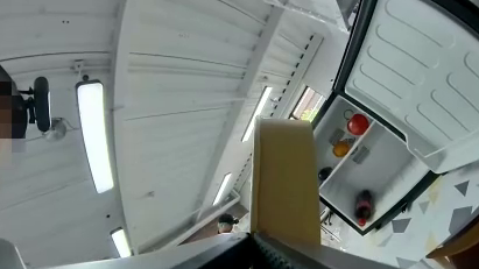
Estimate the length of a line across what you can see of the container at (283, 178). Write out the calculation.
Real span ≈ 4.5 cm
Edge pixels: (253, 182), (316, 182)
Span in the image = 316 − 253 = 63 px
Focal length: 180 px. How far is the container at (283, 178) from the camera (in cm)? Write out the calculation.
Depth = focal length × real span ÷ span in the image = 180 × 4.5 ÷ 63 = 12.9 cm
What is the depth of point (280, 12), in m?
2.144
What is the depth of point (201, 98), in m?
2.350
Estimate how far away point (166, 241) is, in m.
3.758
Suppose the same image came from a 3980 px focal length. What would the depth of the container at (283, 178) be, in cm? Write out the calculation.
Depth = focal length × real span ÷ span in the image = 3980 × 4.5 ÷ 63 = 284.3 cm
